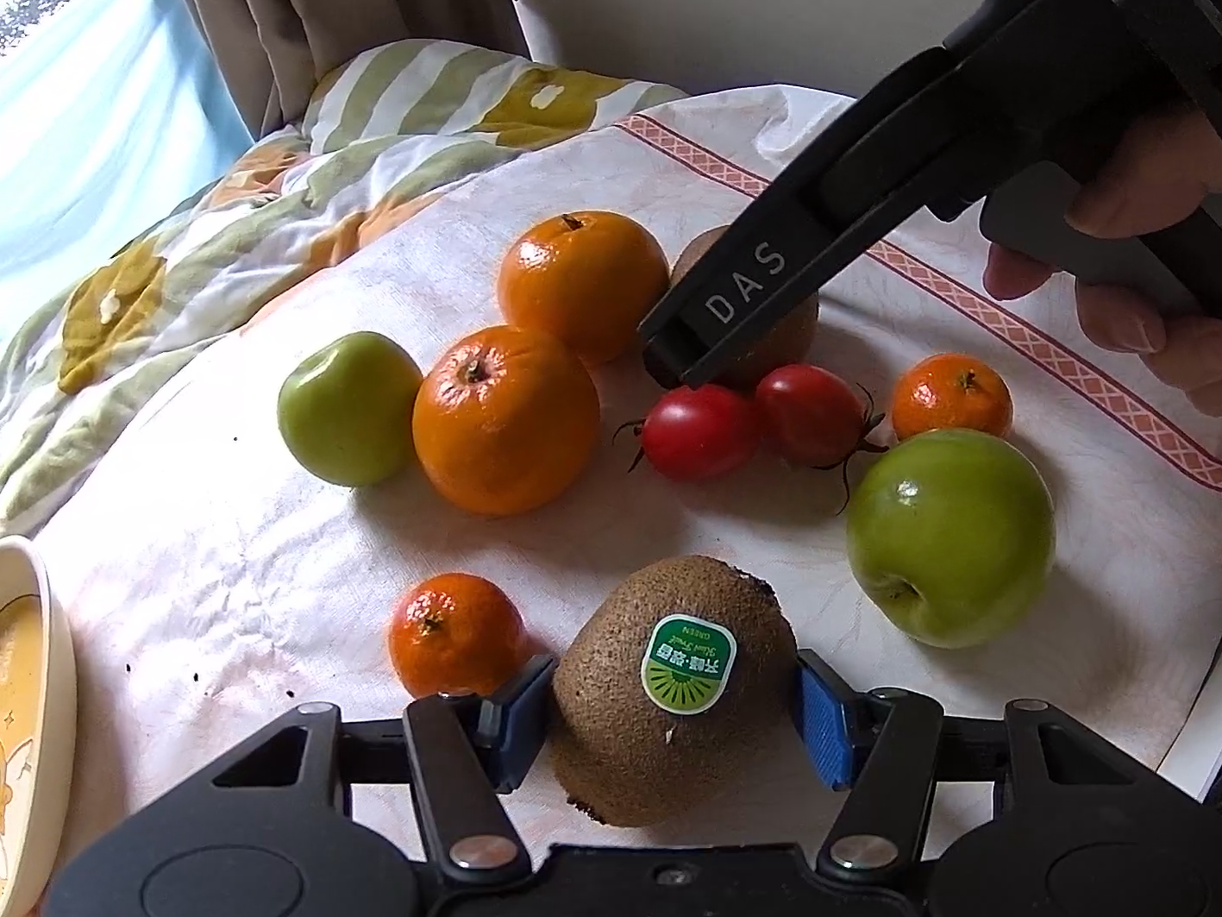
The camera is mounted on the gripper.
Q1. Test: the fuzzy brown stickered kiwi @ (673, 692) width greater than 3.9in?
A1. No.

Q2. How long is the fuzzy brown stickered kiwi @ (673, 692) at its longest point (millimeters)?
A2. 63mm.

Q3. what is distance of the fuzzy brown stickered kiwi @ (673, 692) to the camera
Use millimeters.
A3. 122mm.

